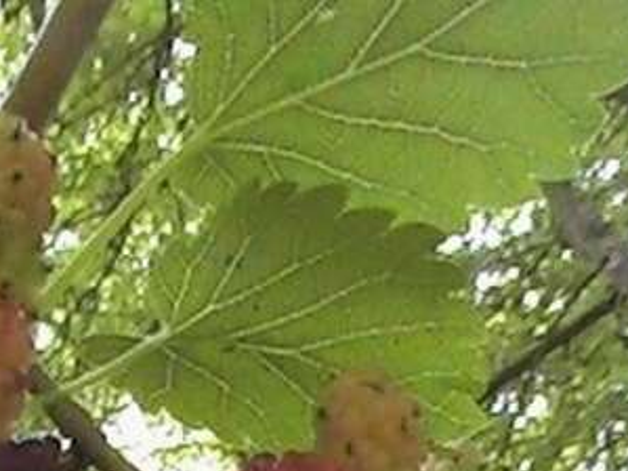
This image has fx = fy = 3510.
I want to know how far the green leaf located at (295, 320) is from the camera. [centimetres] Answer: 35.7 centimetres
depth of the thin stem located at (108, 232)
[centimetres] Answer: 34.2 centimetres
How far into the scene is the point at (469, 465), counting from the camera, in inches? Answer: 12.9 inches
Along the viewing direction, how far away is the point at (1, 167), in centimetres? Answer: 30.7 centimetres
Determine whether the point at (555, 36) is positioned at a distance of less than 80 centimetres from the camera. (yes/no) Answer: yes
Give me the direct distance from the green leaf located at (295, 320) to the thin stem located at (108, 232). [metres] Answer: 0.025 metres
